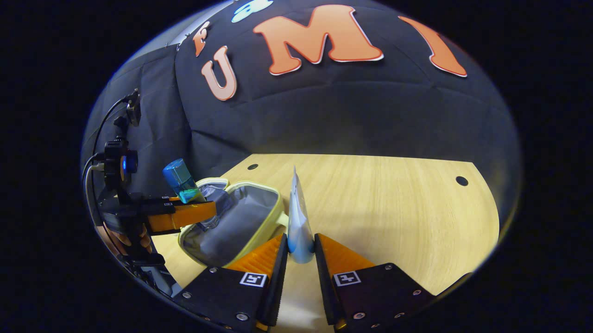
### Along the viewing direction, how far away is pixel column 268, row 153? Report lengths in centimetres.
76.0 centimetres

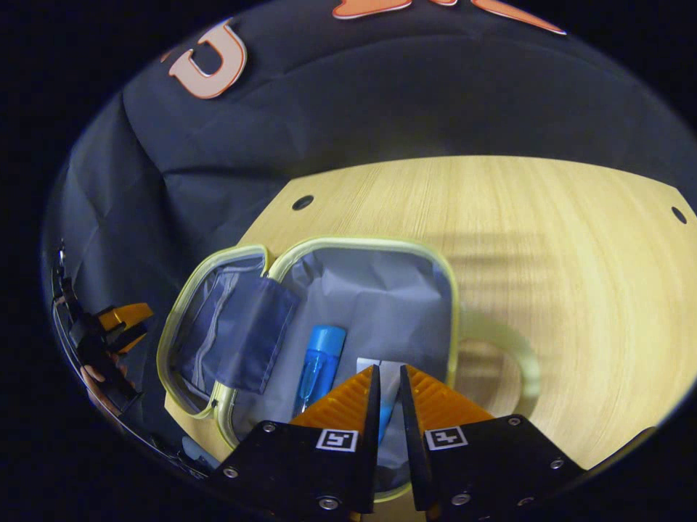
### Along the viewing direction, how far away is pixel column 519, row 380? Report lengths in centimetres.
15.4 centimetres

